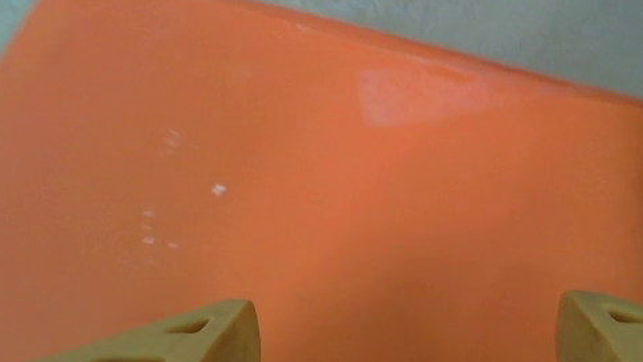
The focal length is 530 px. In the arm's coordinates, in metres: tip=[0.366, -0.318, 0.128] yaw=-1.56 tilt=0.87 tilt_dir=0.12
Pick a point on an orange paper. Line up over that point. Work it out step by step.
Orange paper: at (378, 211)
Spot straight below the gripper: (420, 326)
Offset right in the image ≈ -0.011 m
Offset up in the image ≈ 0.028 m
Image right, in the arm's axes = (cos(yaw), sin(yaw)) = (cos(-1.56), sin(-1.56)) = (0.011, -1.000)
Image up, in the arm's axes = (-sin(yaw), cos(yaw)) = (1.000, 0.011)
Move = offset right * image right + offset up * image up = -0.011 * (0.011, -1.000) + 0.028 * (1.000, 0.011) = (0.028, 0.011) m
Goal = tip + move = (0.366, -0.318) + (0.028, 0.011) = (0.394, -0.307) m
Distance to move = sqrt(0.028^2 + 0.011^2) = 0.030 m
Lined up to begin with (within 0.02 m)? 0.030 >= 0.02, so no
